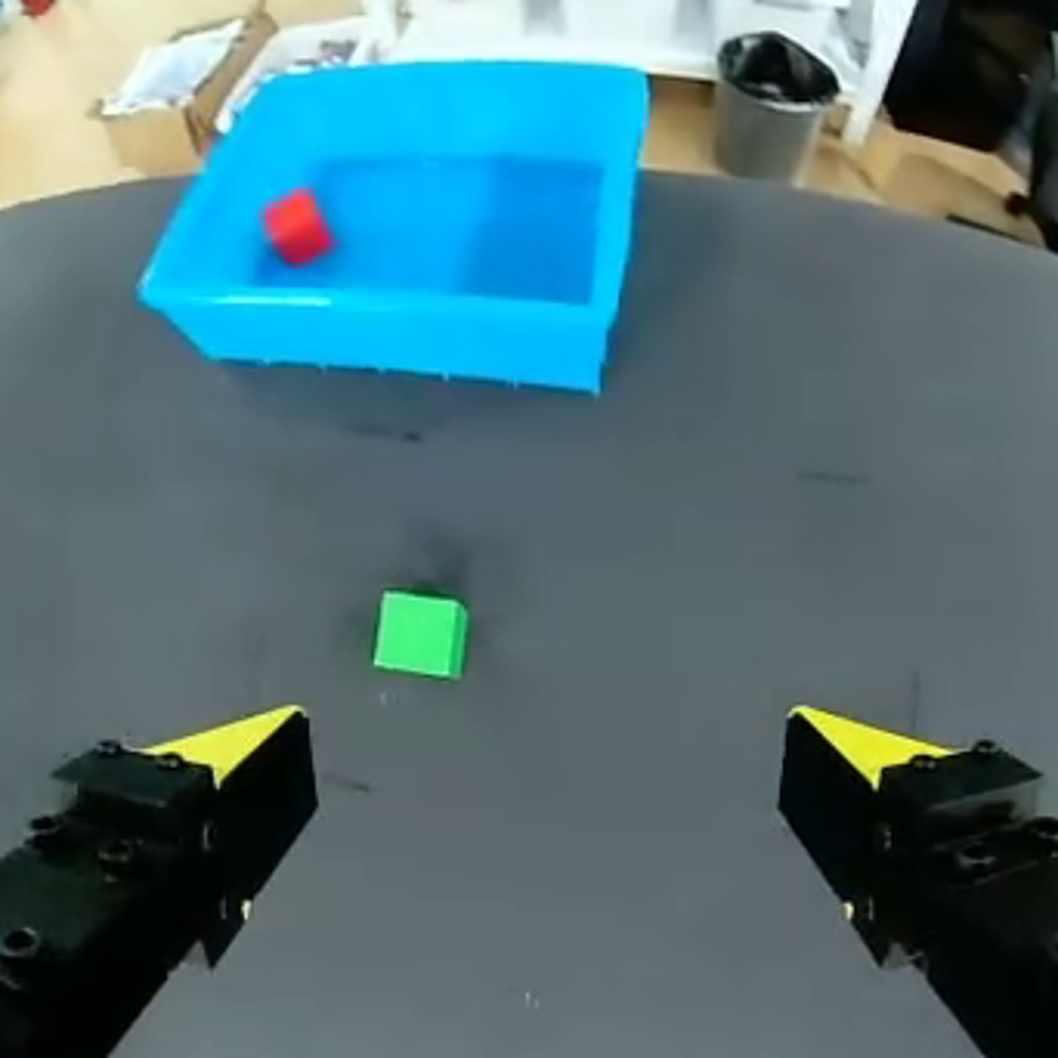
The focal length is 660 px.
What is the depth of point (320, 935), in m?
0.224
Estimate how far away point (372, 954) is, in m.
0.222
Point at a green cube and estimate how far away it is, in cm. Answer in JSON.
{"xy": [422, 638], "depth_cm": 23.9}
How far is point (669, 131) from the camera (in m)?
1.319
